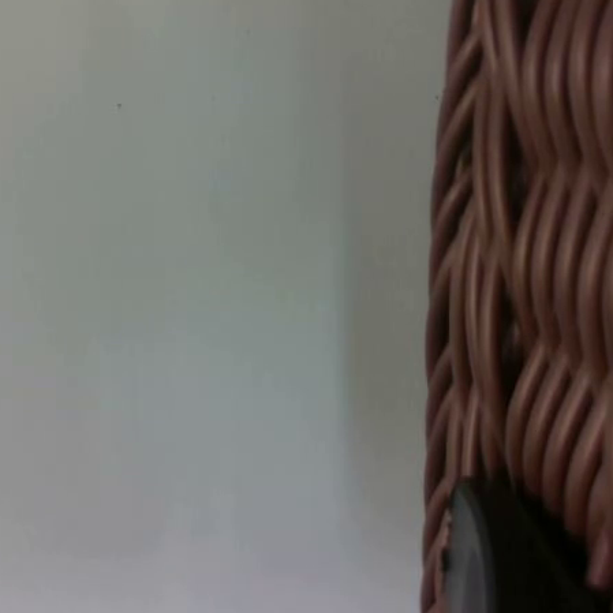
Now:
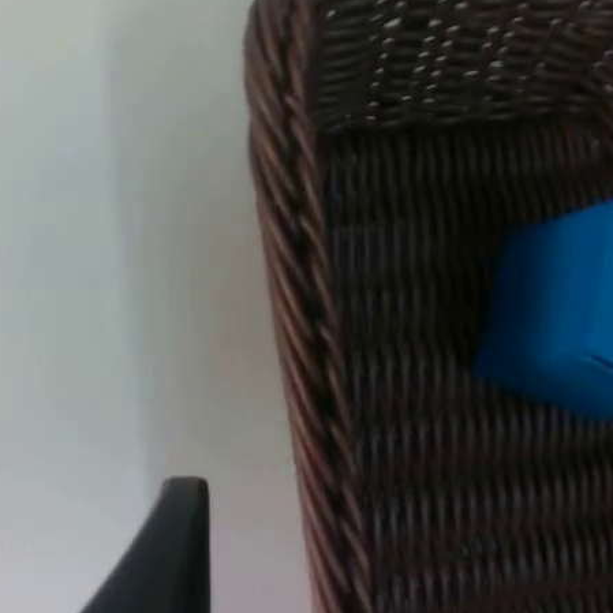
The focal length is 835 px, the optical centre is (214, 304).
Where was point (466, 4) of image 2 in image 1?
out of view
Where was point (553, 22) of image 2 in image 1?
out of view
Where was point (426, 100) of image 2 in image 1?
out of view
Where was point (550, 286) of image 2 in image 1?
out of view
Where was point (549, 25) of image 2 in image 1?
out of view
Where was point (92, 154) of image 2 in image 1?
out of view
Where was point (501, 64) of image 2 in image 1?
out of view
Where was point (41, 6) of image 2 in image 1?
out of view
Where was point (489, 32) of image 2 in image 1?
out of view
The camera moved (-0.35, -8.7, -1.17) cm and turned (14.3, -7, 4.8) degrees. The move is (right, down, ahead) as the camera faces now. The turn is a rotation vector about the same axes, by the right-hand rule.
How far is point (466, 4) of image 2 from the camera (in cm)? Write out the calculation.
Same point in image 1: out of view, so can't triangulate
Depth ≈ 23.5 cm
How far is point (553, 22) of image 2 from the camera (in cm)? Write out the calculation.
Same point in image 1: out of view, so can't triangulate
Depth ≈ 25.0 cm
